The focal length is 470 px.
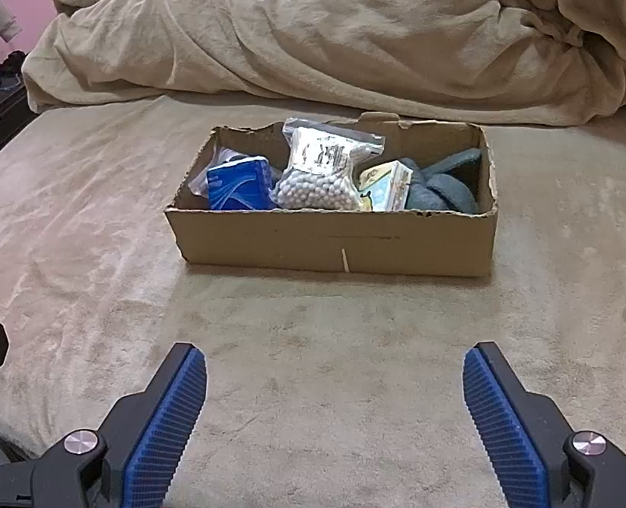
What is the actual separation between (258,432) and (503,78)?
17.57 inches

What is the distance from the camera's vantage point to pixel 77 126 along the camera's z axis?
0.664 meters

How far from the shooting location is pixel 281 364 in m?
0.330

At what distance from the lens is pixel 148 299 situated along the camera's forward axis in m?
0.387

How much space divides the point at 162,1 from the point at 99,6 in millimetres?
169

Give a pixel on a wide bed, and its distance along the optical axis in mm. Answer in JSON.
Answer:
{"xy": [608, 336], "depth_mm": 293}

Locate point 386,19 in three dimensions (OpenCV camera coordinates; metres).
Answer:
(0.081, -0.263, 0.475)

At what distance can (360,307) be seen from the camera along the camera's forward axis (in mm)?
351

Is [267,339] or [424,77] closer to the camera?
[267,339]

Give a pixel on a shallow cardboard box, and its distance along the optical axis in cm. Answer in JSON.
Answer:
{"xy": [335, 245], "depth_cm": 34.7}

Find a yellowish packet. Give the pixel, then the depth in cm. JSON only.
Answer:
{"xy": [386, 185], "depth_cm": 34.7}

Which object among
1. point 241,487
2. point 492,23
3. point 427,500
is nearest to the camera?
point 427,500

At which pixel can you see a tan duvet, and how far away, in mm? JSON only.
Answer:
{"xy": [456, 9], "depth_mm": 443}

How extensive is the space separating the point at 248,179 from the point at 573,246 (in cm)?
27.8

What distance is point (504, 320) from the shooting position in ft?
1.060

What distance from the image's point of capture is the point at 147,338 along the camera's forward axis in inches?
14.26

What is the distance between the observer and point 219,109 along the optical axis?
612 millimetres

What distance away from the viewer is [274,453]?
29.2cm

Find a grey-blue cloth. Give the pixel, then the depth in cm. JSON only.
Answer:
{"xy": [445, 184], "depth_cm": 37.4}

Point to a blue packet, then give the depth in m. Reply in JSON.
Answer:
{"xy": [236, 184], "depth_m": 0.369}

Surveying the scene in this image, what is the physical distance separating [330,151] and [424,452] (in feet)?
0.772

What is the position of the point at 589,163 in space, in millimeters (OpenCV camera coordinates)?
(295, -94, 432)

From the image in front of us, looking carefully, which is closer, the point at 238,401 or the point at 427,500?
the point at 427,500
